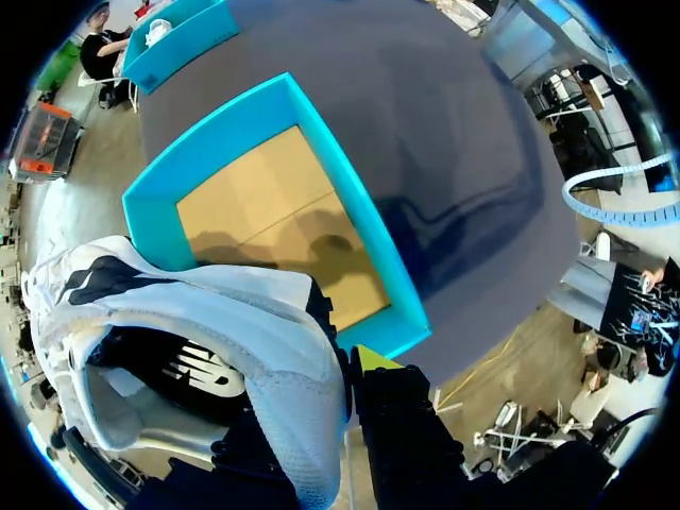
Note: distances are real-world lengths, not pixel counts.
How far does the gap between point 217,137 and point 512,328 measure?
69.1 centimetres

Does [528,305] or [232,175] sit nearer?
[232,175]

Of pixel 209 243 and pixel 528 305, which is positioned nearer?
pixel 209 243

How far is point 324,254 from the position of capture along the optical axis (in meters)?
0.36

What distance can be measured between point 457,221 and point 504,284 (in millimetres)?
183

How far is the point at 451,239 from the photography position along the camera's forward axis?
0.37 metres

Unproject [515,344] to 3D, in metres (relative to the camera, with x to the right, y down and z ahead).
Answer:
(1.369, 0.652, 1.239)

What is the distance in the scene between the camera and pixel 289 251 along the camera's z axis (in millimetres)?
359

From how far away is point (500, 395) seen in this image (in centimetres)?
127.2

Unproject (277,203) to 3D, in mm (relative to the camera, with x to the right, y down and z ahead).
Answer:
(-99, -93, 352)

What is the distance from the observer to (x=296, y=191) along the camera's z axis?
13.86 inches

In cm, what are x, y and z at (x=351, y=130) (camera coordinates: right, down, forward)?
(2.3, -23.1, 35.1)

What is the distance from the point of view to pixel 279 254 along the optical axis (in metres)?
0.36

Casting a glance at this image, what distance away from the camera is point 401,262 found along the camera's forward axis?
0.756 ft

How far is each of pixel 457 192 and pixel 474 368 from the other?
1446 millimetres

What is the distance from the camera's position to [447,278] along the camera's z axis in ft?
1.24

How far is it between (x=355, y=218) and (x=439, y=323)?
0.26 m

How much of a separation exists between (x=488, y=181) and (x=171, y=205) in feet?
2.04

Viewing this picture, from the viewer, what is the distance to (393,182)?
360mm

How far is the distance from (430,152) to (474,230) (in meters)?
0.17
